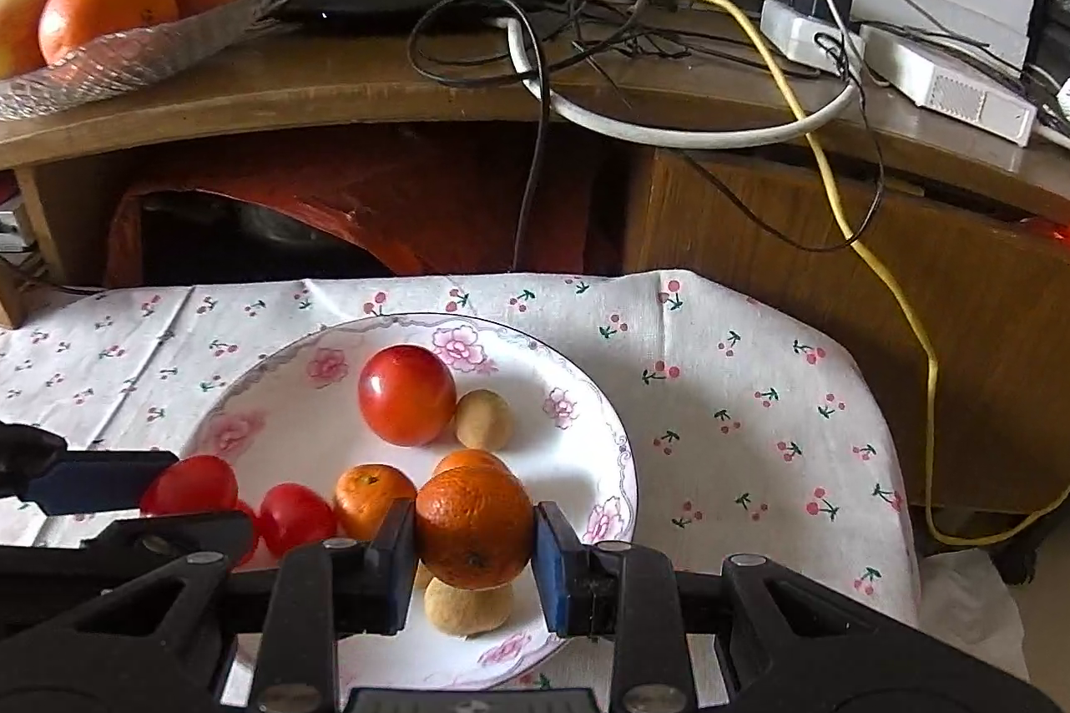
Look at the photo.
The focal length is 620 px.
Input: I'm curious how wide the oval tomato at (408, 391) is. I need it in cm. Just the number.
Output: 4.2
Input: How far is the white plate at (288, 422) located from the oval tomato at (408, 391), in cm? Just the number.
Output: 6.5
Input: Order the white plate at (288, 422) and the smaller orange at (366, 490) by distance to the camera: which is closest?
Output: smaller orange
